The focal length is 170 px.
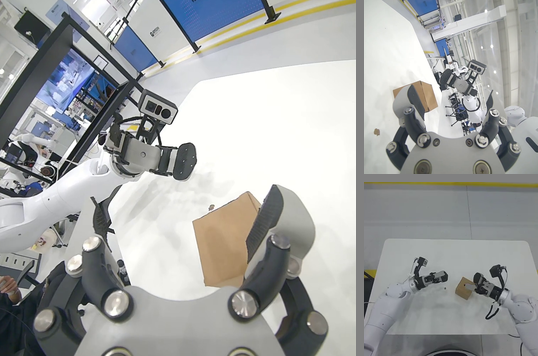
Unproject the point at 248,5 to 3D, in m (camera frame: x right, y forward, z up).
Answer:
(0.591, 1.310, 1.455)

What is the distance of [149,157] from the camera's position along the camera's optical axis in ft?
0.949

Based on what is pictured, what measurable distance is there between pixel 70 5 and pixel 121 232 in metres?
3.792

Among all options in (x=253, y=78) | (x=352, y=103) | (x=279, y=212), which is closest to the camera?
(x=279, y=212)

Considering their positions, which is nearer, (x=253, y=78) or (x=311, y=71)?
(x=311, y=71)

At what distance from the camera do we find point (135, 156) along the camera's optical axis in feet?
0.914

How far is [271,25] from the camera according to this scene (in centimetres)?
124.8

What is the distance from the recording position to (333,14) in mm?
894

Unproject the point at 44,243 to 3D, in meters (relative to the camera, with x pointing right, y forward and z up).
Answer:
(-1.319, 1.756, -0.649)

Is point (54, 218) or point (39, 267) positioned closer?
point (54, 218)

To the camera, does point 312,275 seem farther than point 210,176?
No

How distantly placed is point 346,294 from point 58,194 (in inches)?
20.46

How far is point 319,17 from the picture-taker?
3.139ft

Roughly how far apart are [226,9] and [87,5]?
428.3 cm

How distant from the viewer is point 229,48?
150.1 centimetres

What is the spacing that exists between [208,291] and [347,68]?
0.435 meters

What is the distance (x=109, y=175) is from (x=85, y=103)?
3.100m

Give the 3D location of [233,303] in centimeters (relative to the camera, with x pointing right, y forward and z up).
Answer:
(1.9, 5.8, -4.4)

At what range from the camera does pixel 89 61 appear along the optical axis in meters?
0.923

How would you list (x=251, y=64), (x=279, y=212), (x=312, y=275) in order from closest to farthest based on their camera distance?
1. (x=279, y=212)
2. (x=312, y=275)
3. (x=251, y=64)

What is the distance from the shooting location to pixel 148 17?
6.660ft

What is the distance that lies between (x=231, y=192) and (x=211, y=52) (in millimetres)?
1921

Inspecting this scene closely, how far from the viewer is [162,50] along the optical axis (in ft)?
7.624
